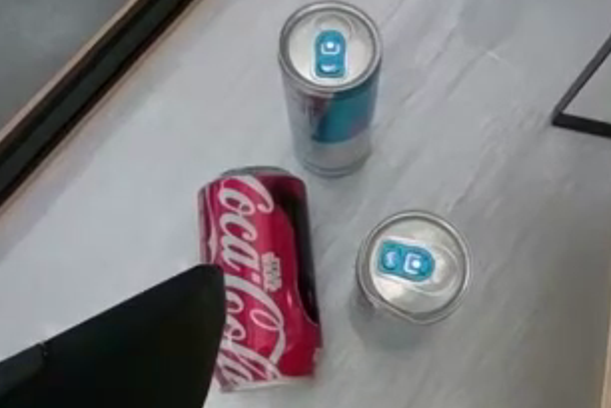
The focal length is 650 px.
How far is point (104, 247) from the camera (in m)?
0.415
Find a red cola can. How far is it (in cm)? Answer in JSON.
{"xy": [252, 205], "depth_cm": 36.4}
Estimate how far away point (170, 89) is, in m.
0.451
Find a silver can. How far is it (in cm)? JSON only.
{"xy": [332, 49], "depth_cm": 32.2}
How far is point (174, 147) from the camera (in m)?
0.439
